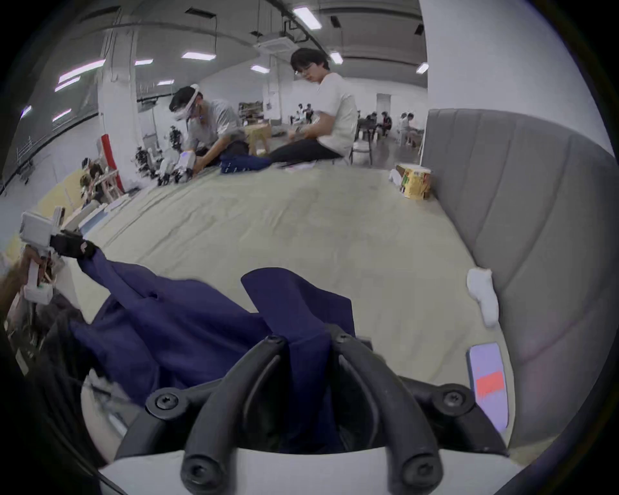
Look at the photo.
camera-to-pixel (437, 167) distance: 576 mm
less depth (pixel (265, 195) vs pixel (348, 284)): pixel (348, 284)
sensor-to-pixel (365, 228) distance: 447 mm
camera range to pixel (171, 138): 2830 mm
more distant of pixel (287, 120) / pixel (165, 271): pixel (287, 120)
